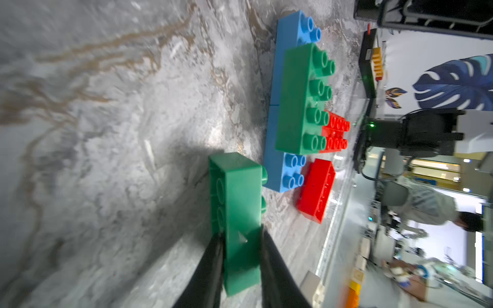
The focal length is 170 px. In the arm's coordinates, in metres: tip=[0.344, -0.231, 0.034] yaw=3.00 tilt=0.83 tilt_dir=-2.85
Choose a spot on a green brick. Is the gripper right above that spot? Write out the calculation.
Green brick: pixel (240, 192)
Going straight down, the gripper lands at: (242, 243)
Offset right in the image ~ -0.005 m
Offset up in the image ~ 0.031 m
Image right, in the arm's axes = (cos(yaw), sin(yaw)) = (cos(3.00), sin(3.00)) = (-0.990, 0.141)
Image up, in the arm's axes = (-sin(yaw), cos(yaw)) = (-0.141, -0.990)
Move = offset right * image right + offset up * image up = -0.005 * (-0.990, 0.141) + 0.031 * (-0.141, -0.990) = (0.001, -0.031) m
Target = tip + move = (0.344, -0.231) + (0.001, -0.031) = (0.345, -0.262) m
Distance to move = sqrt(0.001**2 + (-0.031)**2) = 0.031 m
Lined up (within 0.02 m)? 0.031 >= 0.02, so no
